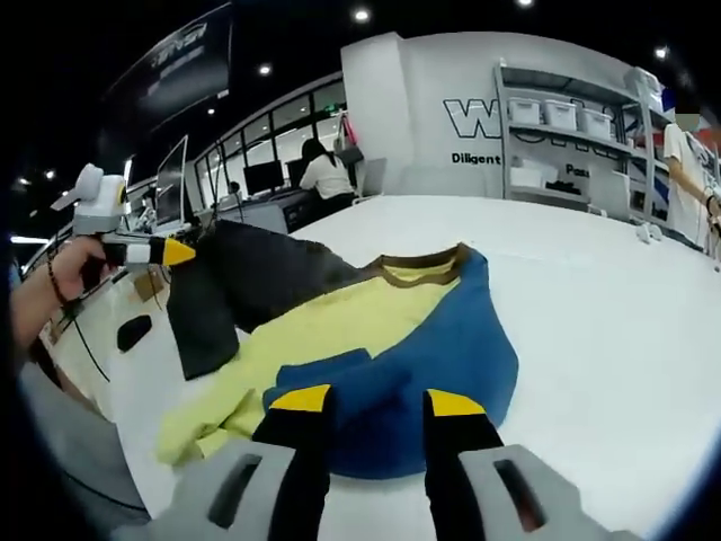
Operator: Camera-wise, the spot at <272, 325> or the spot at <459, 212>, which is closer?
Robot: The spot at <272, 325>.
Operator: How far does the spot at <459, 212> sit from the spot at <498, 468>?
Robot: Approx. 712 millimeters.
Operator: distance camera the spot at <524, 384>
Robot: Approx. 157 millimeters.
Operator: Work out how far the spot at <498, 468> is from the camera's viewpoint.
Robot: Approx. 45 millimeters.
